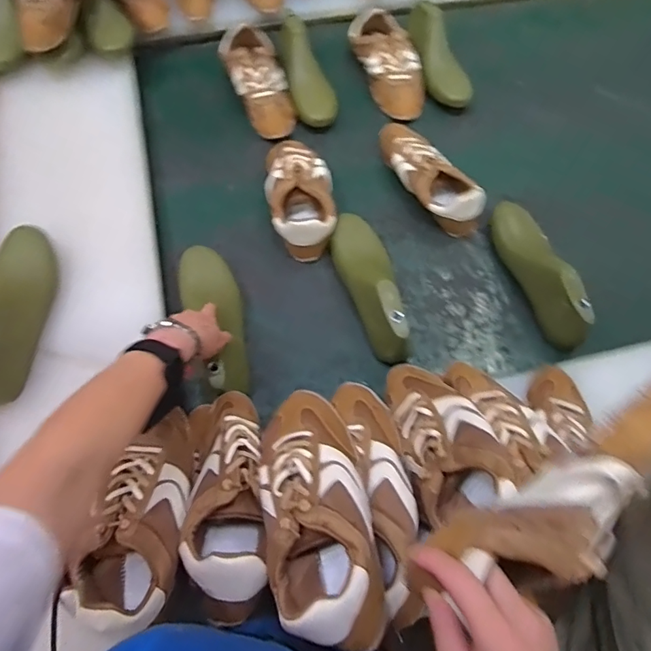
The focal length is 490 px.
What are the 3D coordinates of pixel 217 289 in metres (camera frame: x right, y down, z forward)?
(-0.164, -0.054, 0.748)

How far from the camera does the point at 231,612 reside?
18.11 inches

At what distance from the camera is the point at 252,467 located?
0.506m

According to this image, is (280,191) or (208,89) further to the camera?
(208,89)

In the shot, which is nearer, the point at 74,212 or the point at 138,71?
the point at 74,212

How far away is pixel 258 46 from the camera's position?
3.063 ft

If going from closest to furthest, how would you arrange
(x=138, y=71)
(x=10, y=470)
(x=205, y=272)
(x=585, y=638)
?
(x=10, y=470), (x=585, y=638), (x=205, y=272), (x=138, y=71)

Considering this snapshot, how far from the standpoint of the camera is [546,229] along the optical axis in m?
0.883

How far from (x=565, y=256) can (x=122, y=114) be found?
0.820 m

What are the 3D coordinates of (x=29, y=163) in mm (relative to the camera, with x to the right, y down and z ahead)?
(-481, -264, 800)

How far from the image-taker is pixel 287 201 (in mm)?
782

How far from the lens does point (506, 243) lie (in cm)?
78.3

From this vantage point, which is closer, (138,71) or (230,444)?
(230,444)

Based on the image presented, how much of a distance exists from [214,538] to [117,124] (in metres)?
0.711

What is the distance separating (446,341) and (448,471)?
11.33 inches

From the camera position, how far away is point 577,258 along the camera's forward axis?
85.4 centimetres

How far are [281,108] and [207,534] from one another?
721 millimetres

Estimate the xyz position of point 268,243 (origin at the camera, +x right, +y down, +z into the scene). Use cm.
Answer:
(-9.4, -13.6, 81.6)

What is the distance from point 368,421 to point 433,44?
0.776 m

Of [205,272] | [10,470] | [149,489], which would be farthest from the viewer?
[205,272]

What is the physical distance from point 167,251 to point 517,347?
0.569 m

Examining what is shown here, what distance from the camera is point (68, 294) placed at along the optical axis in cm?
69.2

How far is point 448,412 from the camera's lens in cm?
53.5
